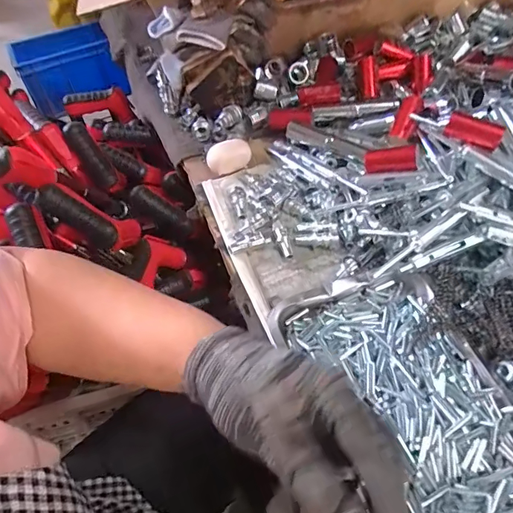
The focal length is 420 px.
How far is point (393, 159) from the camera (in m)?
0.498
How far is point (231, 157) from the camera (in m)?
0.576
